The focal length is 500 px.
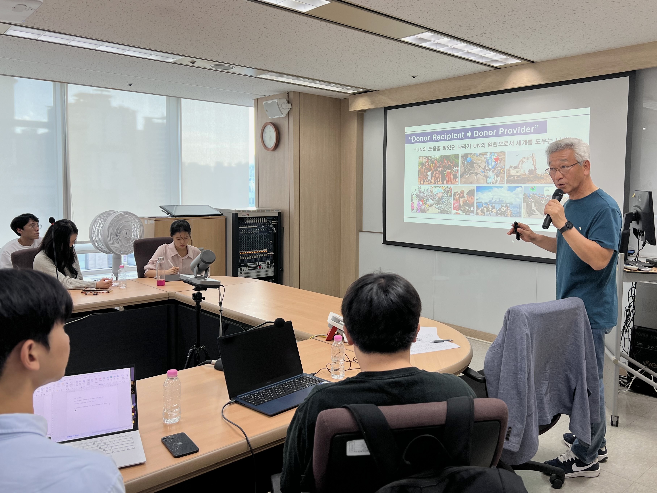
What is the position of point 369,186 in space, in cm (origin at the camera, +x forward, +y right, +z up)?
(636, 52, 76)

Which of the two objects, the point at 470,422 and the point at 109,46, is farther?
the point at 109,46

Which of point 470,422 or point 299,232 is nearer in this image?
point 470,422

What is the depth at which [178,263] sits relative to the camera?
4.47 meters

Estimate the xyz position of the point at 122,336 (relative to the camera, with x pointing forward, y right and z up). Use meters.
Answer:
(3.64, -1.49, -0.65)

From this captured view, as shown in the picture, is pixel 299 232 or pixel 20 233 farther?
pixel 299 232

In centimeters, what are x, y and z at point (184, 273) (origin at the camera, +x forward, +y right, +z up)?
(445, -127, -24)

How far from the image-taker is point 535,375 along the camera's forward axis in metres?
2.17

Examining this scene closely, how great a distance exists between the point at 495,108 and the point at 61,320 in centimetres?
481

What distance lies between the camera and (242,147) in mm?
7355

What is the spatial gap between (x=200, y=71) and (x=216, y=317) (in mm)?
2803

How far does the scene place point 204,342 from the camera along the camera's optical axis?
367 centimetres

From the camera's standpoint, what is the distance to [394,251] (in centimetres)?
608

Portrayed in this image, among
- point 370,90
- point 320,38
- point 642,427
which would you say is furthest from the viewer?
point 370,90

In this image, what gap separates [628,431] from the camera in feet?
10.4

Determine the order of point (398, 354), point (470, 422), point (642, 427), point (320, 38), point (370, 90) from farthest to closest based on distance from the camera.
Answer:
point (370, 90)
point (320, 38)
point (642, 427)
point (398, 354)
point (470, 422)

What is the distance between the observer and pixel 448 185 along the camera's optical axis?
5.47m

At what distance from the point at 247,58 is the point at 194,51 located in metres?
0.47

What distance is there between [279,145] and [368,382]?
18.0ft

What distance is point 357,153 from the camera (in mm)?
6363

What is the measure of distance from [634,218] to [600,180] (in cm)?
78

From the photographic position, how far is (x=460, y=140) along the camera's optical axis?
5.29 meters

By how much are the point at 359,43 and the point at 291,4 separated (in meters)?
0.93
